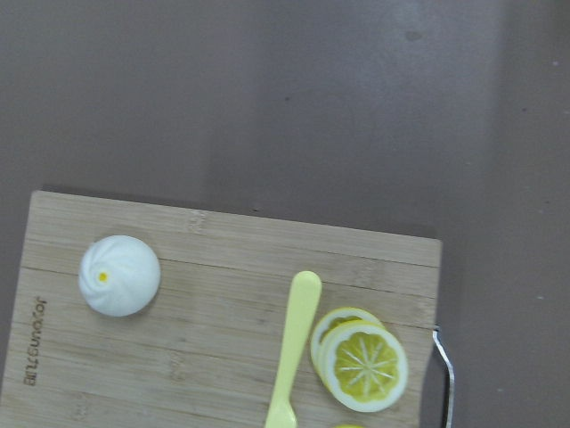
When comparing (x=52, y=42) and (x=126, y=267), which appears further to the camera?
(x=52, y=42)

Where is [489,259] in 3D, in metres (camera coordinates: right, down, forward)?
(0.154, 0.035, 0.312)

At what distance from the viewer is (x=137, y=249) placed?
0.302m

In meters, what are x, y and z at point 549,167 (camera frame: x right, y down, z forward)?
(0.200, -0.035, 0.312)

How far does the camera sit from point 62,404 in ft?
1.059

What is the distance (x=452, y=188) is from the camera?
1.046ft

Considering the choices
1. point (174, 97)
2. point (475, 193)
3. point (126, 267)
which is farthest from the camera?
point (174, 97)

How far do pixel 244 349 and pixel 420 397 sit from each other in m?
0.132

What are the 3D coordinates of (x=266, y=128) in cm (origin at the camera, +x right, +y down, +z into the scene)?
(-1.6, -6.9, 33.9)

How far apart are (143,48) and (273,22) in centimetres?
11.5

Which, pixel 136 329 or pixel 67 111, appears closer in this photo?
pixel 136 329

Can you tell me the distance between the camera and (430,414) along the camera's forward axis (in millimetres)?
306

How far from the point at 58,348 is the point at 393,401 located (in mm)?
259

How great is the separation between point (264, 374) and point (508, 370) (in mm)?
181

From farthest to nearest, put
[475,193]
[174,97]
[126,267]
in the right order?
[174,97] > [475,193] > [126,267]

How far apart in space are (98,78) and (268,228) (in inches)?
8.01

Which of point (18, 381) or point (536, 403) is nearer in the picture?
point (536, 403)

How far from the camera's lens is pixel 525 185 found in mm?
313

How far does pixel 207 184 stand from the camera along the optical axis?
0.341m

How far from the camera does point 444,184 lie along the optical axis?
0.320m

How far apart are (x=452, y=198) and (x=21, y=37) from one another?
40.0cm

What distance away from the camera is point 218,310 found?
0.315 metres

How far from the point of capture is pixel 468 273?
12.30 inches
